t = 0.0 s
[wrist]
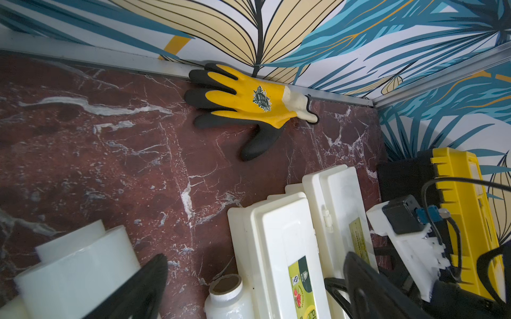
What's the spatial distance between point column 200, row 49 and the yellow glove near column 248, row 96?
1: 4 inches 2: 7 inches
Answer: 1
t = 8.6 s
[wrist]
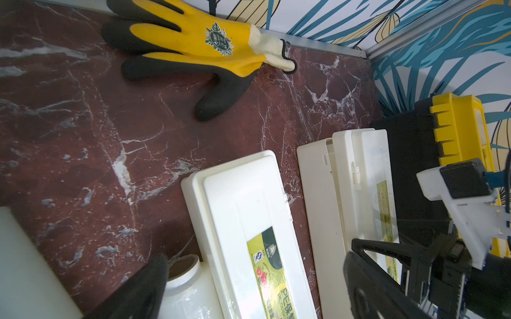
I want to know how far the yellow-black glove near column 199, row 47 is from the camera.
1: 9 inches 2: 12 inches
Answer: 1
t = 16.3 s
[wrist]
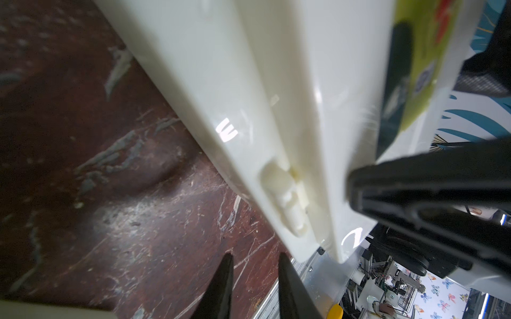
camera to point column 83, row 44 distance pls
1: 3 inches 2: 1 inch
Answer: 1
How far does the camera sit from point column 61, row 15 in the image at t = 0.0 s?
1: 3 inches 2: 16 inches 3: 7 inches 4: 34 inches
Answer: 3
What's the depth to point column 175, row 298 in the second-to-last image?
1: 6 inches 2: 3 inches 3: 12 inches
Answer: 1
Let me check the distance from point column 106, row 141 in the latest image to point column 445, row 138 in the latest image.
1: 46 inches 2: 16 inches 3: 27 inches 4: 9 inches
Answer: 3
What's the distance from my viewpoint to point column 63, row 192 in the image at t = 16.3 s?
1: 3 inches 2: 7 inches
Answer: 1
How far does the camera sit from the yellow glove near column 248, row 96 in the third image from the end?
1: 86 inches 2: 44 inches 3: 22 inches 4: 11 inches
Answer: 4
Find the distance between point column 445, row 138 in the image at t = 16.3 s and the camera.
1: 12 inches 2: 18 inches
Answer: 2
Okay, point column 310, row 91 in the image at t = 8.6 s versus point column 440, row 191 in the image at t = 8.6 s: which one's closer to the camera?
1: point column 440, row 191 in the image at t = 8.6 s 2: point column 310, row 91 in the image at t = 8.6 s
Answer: 1
